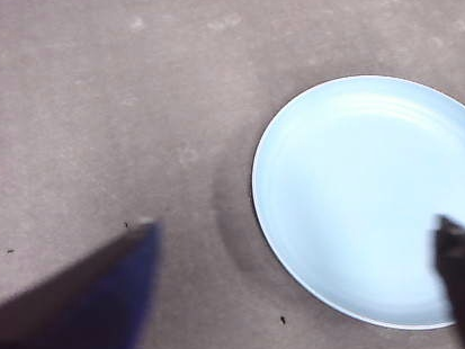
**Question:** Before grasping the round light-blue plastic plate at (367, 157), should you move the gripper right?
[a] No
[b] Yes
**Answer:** [b] Yes

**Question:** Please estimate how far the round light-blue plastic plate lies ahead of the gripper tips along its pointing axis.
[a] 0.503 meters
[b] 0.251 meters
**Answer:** [b] 0.251 meters

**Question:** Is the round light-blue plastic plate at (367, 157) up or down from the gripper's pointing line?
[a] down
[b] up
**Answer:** [a] down

